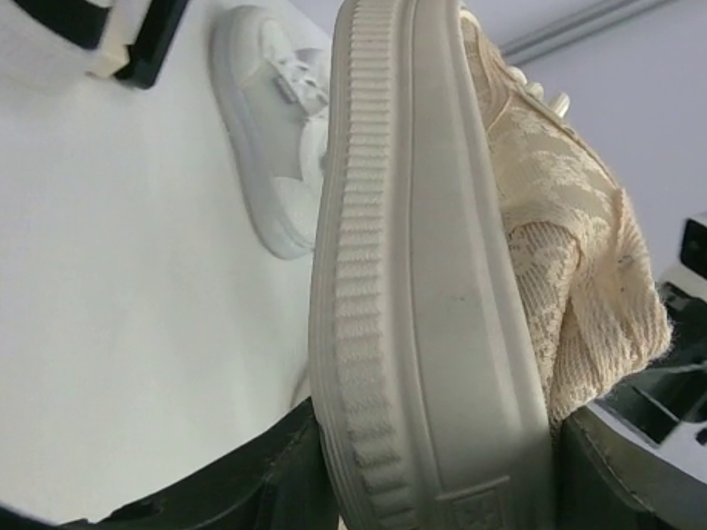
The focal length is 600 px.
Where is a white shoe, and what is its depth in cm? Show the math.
Pixel: (424, 375)
Edge pixels: (311, 304), (510, 263)
Apparent size = √((510 - 311)² + (304 - 263)²) = 203 px
Physical size ≈ 4.1 cm
Distance from the camera = focal length × physical size / apparent size = 600 × 4.1 / 203 = 12.1 cm
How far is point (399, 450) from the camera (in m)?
0.110
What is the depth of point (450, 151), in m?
0.136
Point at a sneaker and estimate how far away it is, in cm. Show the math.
Pixel: (270, 82)
Edge pixels: (270, 16), (270, 250)
Apparent size = 250 - 16 = 234 px
Physical size ≈ 22.5 cm
Distance from the camera = focal length × physical size / apparent size = 600 × 22.5 / 234 = 57.7 cm
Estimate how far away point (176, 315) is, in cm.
42.2
